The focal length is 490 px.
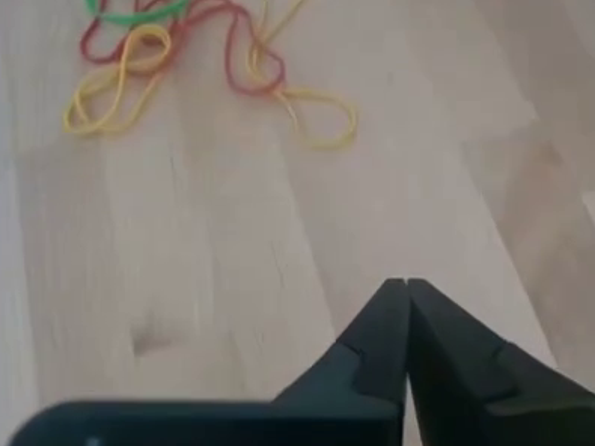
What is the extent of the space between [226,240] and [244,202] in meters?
0.02

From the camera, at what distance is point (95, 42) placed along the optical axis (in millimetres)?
311

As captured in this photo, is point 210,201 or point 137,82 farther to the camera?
point 137,82

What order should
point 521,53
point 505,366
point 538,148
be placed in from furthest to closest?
point 521,53 > point 538,148 > point 505,366

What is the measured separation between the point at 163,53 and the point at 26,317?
16.0cm

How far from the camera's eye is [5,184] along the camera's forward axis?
284mm

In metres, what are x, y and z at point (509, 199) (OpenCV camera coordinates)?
(0.109, -0.012, 0.241)

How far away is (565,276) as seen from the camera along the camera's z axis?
223mm

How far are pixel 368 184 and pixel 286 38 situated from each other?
0.11 meters

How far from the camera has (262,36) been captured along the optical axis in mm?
297

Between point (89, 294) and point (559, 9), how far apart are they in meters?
0.31

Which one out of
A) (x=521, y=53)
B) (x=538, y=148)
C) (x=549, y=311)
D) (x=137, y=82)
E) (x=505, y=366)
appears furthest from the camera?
(x=137, y=82)

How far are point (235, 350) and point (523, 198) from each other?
0.16m

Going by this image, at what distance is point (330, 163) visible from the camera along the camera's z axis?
0.26 metres

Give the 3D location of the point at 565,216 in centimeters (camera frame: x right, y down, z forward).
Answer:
(13.6, -0.4, 23.3)

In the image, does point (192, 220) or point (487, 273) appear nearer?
point (487, 273)

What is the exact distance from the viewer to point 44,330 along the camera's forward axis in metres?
0.25

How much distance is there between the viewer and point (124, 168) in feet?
0.91

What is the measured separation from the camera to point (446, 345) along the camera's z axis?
0.07 metres

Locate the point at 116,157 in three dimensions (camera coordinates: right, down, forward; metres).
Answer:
(-0.097, -0.036, 0.281)

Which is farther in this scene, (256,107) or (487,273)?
(256,107)

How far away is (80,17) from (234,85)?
113 mm

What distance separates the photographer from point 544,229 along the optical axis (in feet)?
0.76
